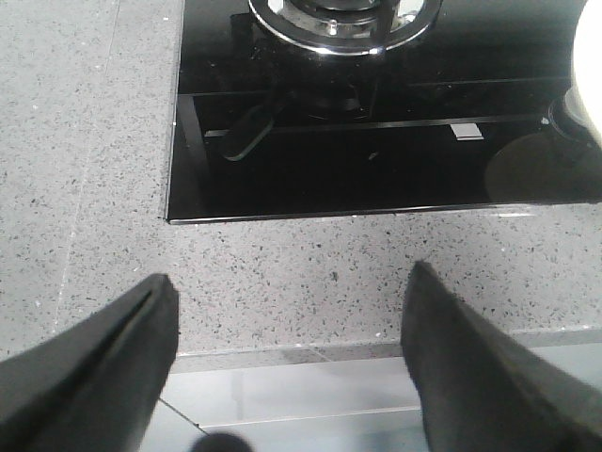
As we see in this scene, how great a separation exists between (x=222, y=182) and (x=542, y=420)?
0.276 meters

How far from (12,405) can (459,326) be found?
7.6 centimetres

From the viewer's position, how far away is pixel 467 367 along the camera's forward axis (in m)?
0.087

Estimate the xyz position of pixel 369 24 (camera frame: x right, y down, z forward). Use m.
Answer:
(0.057, -0.152, 0.391)

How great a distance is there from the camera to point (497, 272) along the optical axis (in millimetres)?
294

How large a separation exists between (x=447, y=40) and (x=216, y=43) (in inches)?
7.83

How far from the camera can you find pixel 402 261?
0.297 meters

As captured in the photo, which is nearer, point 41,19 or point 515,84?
point 515,84

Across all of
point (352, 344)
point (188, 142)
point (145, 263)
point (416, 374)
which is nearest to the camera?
point (416, 374)

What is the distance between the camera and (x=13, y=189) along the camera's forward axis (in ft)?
1.044

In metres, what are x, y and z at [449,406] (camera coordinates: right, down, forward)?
(0.029, 0.039, 0.091)

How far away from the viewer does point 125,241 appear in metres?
0.300

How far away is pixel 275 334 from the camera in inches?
10.63

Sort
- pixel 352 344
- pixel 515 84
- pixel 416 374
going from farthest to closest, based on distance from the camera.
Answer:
pixel 515 84 → pixel 352 344 → pixel 416 374

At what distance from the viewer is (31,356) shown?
73 mm

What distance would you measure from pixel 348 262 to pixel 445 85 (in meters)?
0.177

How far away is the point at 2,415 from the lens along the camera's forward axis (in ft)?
0.192

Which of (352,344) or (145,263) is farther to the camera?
(145,263)

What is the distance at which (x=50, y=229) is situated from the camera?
30.3 centimetres

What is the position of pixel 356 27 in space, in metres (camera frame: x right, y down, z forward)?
(0.046, -0.149, 0.390)

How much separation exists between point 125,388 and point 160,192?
0.246 metres

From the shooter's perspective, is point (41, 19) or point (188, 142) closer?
point (188, 142)

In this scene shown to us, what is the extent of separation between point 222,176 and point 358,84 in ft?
0.449
